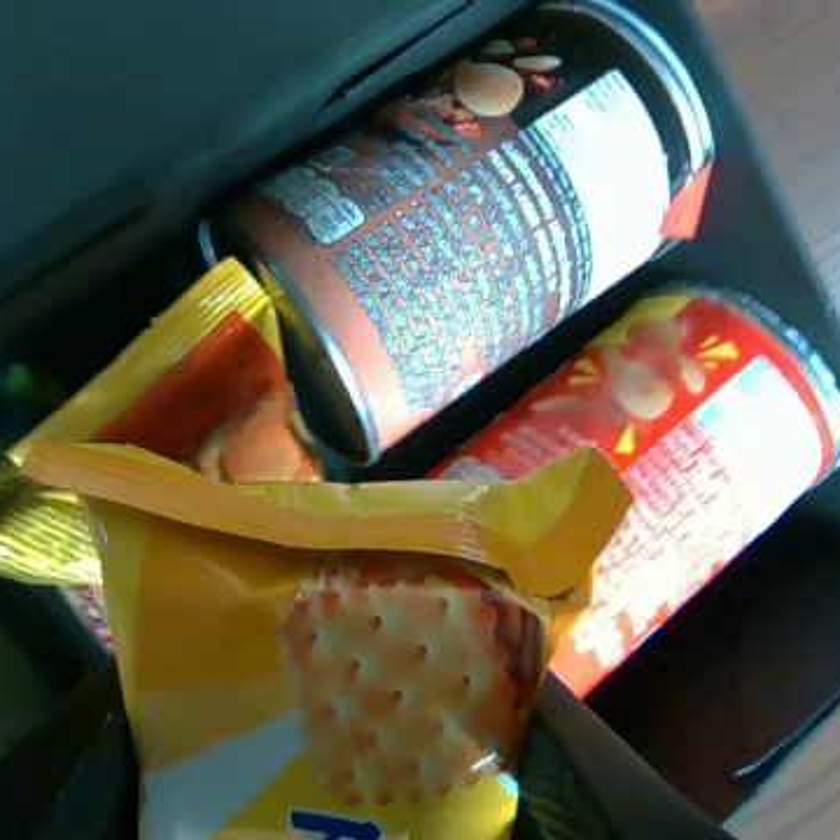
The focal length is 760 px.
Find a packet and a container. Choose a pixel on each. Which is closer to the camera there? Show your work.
Packet: at (341, 614), depth ≈ 7.2 cm
Container: at (456, 222), depth ≈ 14.9 cm
Comparison: 7.2 < 14.9
Closer: packet
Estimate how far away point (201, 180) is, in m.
0.131
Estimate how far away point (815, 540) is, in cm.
23.1
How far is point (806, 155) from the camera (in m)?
0.262
